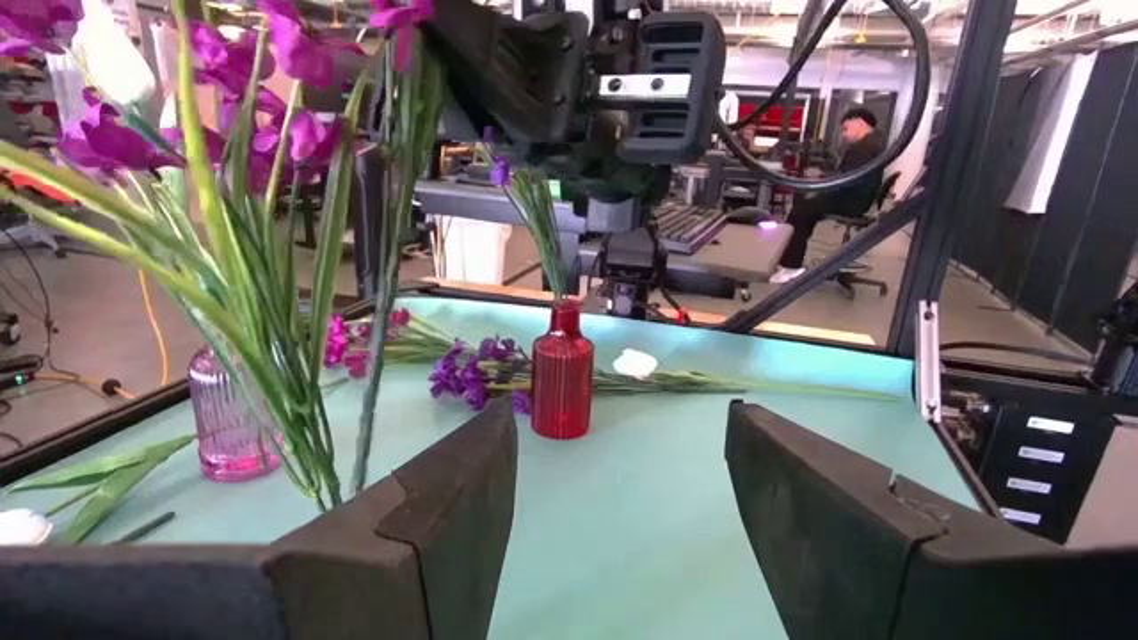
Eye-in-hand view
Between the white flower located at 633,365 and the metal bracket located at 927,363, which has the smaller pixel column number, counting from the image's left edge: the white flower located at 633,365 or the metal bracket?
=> the white flower
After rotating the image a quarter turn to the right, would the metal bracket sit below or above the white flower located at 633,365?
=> below
